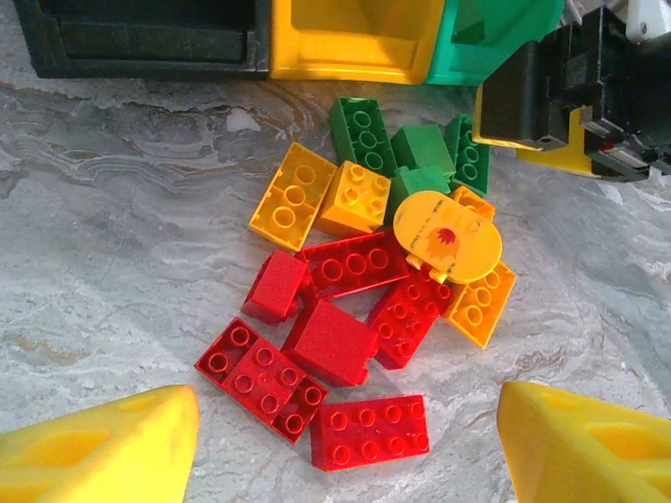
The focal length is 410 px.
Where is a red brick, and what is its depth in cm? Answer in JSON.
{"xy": [369, 432], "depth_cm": 21.8}
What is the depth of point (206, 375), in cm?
19.6
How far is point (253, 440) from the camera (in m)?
0.213
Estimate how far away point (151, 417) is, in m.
0.074
